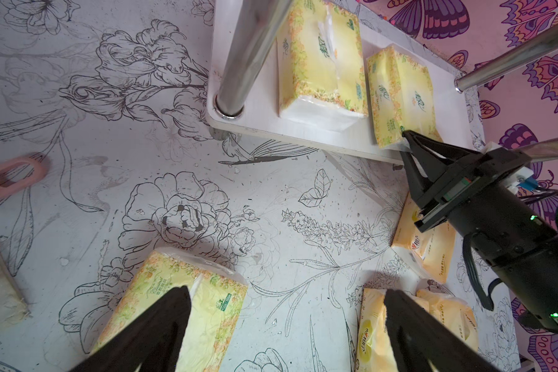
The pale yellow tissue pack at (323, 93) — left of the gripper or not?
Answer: no
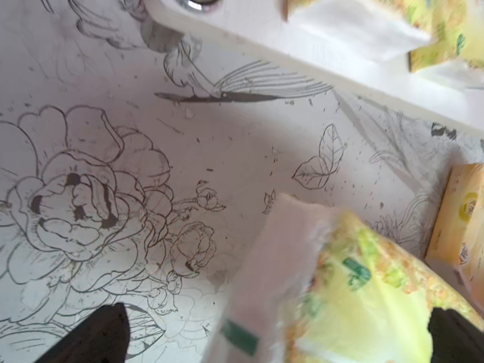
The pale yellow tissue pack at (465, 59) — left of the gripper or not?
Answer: no
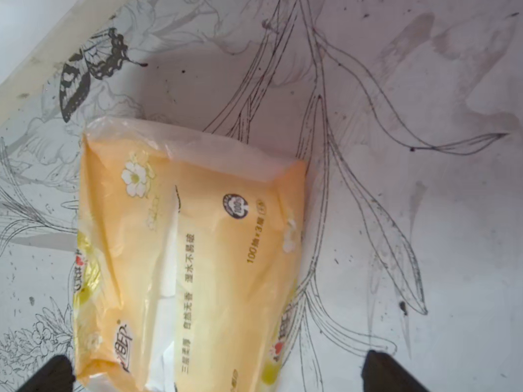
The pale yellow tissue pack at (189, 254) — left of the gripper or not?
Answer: yes
